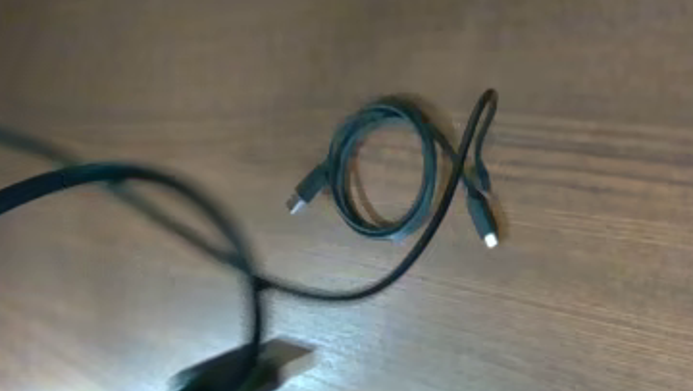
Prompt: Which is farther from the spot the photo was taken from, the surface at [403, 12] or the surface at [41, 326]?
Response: The surface at [41, 326]

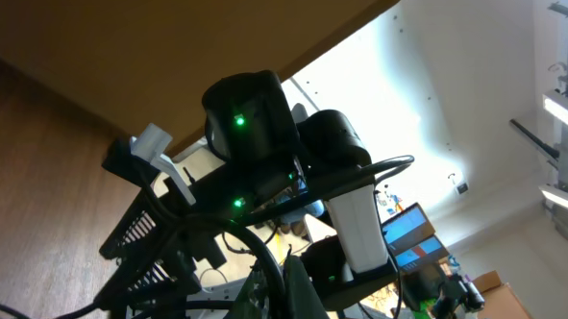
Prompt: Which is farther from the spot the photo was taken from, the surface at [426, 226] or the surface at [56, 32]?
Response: The surface at [426, 226]

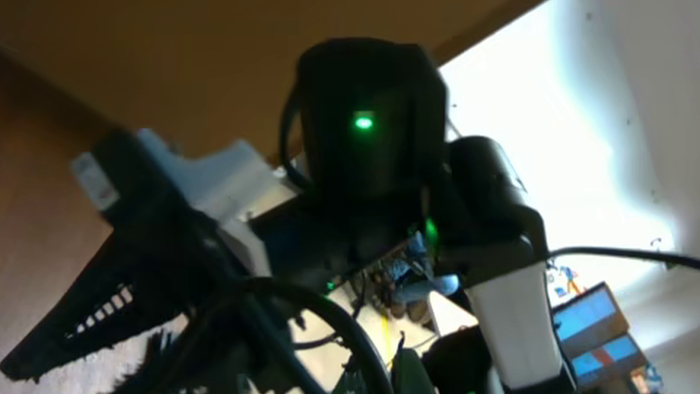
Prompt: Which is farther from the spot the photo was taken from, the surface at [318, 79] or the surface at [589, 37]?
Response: The surface at [589, 37]

